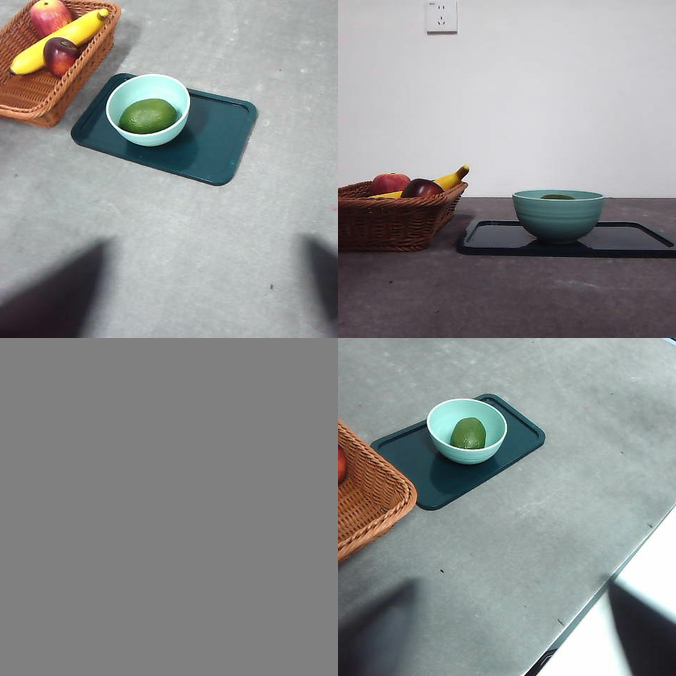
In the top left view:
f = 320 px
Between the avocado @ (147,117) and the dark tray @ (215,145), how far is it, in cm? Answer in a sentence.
I get 10.8 cm.
